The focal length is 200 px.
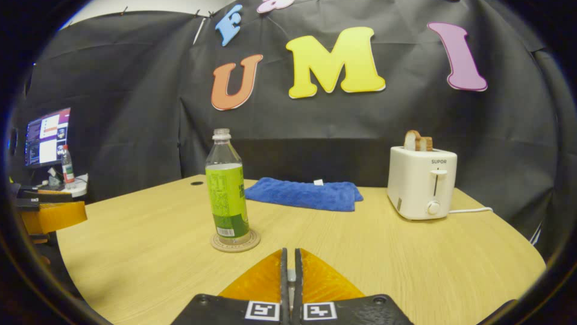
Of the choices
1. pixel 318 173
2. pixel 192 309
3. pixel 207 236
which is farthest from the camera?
pixel 318 173

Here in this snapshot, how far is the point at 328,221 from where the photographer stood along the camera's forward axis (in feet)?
1.278

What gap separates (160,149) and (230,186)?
3.832 feet

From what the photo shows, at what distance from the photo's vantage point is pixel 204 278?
0.644 feet

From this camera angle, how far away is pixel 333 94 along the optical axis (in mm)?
694

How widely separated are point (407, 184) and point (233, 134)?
835 millimetres

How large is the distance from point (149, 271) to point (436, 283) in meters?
0.391

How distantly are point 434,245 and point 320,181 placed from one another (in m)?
0.476

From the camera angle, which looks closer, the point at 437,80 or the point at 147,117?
the point at 437,80

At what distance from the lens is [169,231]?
329 mm

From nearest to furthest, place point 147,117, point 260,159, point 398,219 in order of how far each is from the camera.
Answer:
point 398,219 → point 260,159 → point 147,117

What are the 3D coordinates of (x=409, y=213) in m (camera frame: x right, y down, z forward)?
(0.267, 0.120, 0.366)

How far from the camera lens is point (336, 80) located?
67.6 centimetres

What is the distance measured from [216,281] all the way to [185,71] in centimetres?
155.3

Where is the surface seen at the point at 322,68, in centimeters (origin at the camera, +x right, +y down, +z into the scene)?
(13.2, -42.5, 69.7)

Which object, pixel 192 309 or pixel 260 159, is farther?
pixel 260 159

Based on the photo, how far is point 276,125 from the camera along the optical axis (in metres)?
0.843

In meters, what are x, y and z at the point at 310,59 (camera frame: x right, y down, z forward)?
(0.087, -0.488, 0.719)

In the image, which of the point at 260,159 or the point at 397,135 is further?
the point at 260,159

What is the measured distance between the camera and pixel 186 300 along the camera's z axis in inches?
5.76

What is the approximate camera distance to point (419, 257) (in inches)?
8.57

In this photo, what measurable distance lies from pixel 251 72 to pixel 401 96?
0.697m

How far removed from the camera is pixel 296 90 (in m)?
0.774
